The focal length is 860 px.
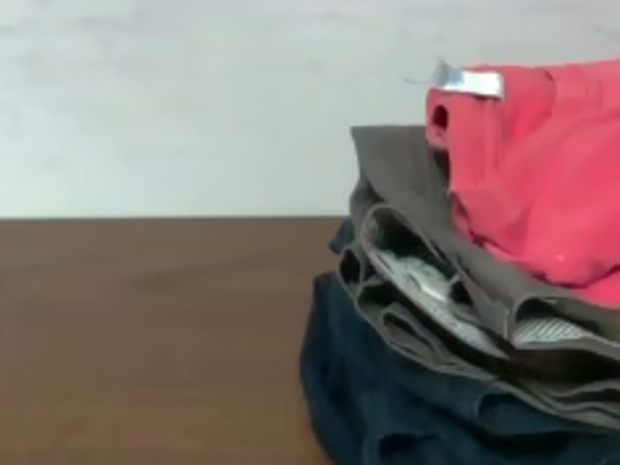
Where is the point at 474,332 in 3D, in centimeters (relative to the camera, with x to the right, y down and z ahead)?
(5.8, 3.6, 30.2)

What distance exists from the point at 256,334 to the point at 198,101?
198mm

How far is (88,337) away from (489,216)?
0.849 feet

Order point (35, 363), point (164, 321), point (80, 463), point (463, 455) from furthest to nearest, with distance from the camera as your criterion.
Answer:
point (164, 321) → point (35, 363) → point (80, 463) → point (463, 455)

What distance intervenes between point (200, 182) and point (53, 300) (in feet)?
0.496

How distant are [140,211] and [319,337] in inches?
9.70

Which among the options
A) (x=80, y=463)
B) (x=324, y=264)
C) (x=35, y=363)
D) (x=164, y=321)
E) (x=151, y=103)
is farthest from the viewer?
(x=151, y=103)

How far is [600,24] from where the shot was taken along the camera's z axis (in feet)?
1.848

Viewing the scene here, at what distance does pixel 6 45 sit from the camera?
1.962 feet

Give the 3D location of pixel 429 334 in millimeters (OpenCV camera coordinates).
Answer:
(45, 39, 324)

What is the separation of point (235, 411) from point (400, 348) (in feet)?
0.388

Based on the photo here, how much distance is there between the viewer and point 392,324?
33.7 cm

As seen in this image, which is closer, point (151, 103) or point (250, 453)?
point (250, 453)

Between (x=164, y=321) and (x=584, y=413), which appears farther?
(x=164, y=321)

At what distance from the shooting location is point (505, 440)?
0.304 meters

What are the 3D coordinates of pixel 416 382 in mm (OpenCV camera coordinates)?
(42, 59, 332)

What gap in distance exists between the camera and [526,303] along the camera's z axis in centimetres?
29.0

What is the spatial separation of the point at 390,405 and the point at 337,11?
0.314 meters

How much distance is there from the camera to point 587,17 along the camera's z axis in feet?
1.843

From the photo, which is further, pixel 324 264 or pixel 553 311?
pixel 324 264

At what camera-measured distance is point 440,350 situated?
321 millimetres

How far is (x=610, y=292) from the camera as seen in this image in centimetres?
30.6

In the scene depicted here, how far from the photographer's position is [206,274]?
1.810ft
